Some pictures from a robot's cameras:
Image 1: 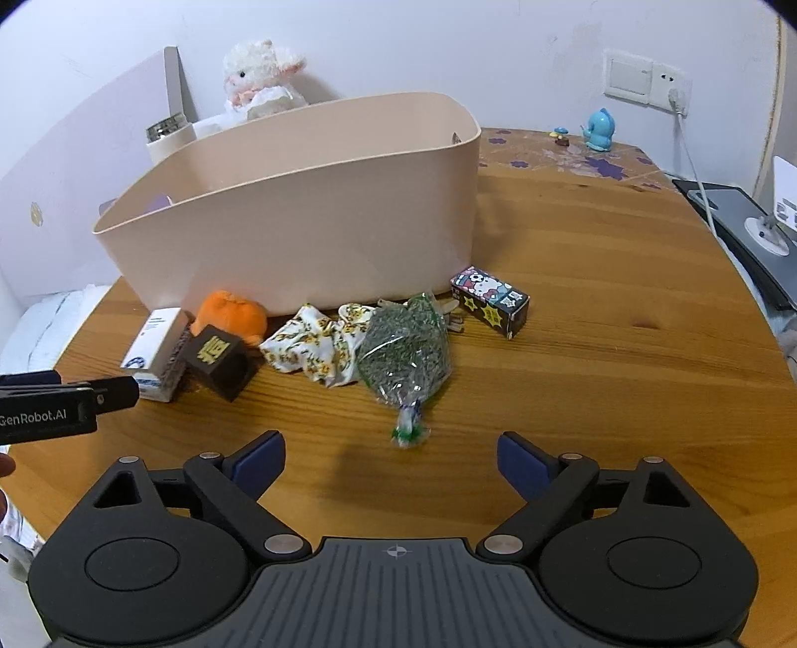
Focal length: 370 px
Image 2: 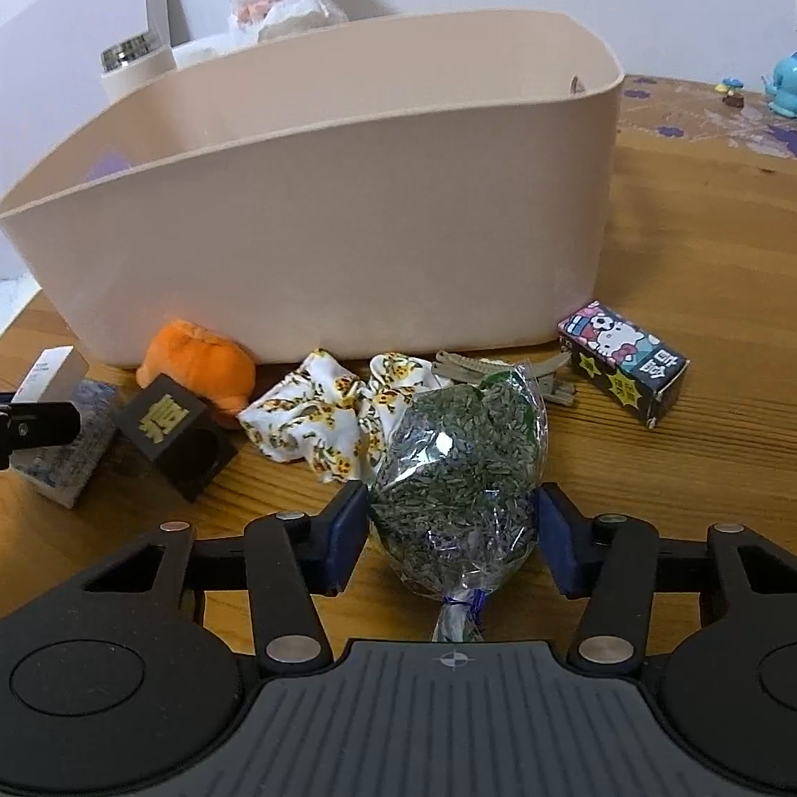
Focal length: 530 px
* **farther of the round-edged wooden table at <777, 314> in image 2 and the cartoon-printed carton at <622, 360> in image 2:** the round-edged wooden table
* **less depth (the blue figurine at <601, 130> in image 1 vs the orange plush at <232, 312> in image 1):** the orange plush
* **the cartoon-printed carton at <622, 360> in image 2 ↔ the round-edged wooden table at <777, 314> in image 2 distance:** 11 centimeters
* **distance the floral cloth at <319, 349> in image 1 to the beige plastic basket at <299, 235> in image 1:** 7 centimeters
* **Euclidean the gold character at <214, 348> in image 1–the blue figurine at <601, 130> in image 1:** 59 centimeters
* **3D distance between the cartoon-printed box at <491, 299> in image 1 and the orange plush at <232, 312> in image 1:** 17 centimeters
